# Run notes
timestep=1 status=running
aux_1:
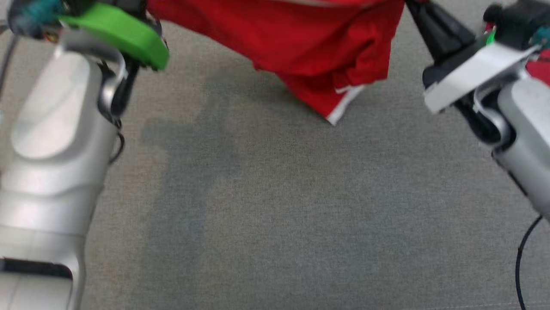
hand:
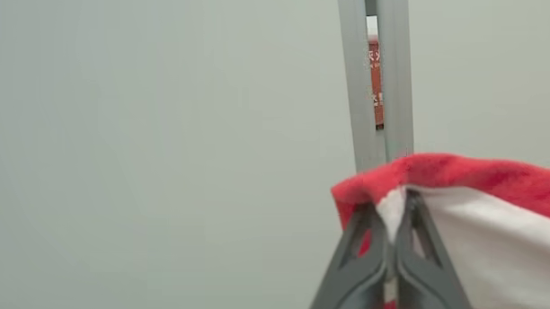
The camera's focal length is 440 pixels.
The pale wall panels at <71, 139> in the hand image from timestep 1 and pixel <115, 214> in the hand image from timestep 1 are 4 inches apart.
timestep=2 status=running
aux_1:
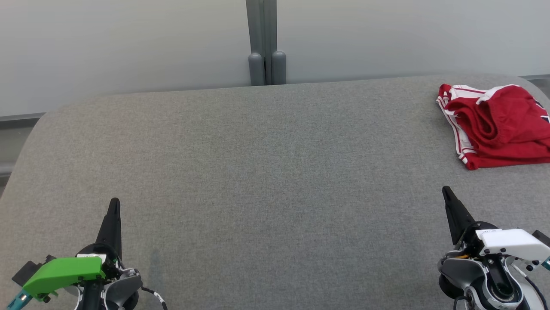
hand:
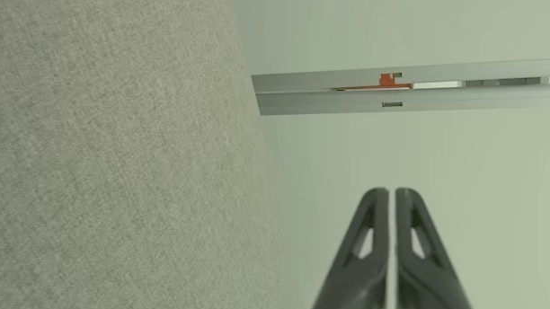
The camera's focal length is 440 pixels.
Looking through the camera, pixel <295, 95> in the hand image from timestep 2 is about 31 inches away.
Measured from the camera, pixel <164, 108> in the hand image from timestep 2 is 11 inches away.
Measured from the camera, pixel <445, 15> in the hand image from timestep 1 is 20 inches away.
